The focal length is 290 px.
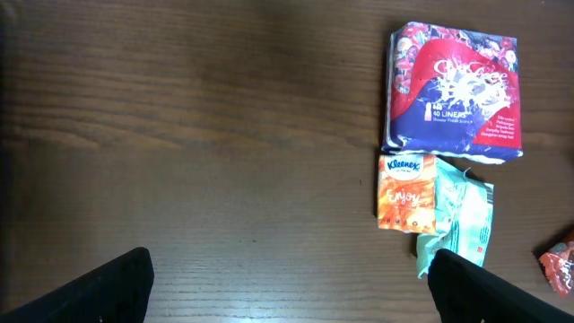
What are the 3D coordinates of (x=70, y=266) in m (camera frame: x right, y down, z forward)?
(-0.197, 0.093, 0.259)

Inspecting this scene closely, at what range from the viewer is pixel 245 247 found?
28.4 cm

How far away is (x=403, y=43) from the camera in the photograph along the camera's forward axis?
27.2 centimetres

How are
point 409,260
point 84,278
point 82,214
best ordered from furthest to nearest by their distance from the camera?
point 409,260 → point 82,214 → point 84,278

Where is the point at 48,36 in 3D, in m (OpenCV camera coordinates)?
(-0.227, -0.119, 0.271)

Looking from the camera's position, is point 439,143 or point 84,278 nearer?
point 84,278

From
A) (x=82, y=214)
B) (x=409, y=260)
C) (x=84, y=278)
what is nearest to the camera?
(x=84, y=278)

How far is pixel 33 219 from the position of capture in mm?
257

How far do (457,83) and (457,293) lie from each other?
24.1 centimetres

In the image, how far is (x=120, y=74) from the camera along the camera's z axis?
278 millimetres

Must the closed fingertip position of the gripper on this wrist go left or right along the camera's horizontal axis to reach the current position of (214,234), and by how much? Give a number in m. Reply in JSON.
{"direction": "left", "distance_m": 0.071}

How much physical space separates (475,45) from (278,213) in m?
0.25

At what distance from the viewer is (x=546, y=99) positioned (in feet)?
1.15

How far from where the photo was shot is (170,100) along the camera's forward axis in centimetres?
28.4

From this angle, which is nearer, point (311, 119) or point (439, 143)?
point (439, 143)

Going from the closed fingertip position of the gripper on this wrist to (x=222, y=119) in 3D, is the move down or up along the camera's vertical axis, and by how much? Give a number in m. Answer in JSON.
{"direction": "up", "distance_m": 0.076}

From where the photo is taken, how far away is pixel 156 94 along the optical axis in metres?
0.28

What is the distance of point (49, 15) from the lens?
0.896 feet

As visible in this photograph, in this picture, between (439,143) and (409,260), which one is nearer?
(439,143)

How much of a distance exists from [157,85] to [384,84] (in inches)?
9.32

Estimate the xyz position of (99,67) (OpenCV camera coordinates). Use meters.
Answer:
(-0.182, -0.091, 0.276)

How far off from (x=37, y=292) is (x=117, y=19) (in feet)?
0.86

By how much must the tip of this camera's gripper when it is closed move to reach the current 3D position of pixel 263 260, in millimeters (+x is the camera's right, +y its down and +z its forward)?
(-25, 63, 190)

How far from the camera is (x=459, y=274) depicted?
0.08 meters

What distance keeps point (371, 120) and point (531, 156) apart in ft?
0.67

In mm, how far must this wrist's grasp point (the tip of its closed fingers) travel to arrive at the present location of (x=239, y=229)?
198

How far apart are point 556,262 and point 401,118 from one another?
0.833 ft
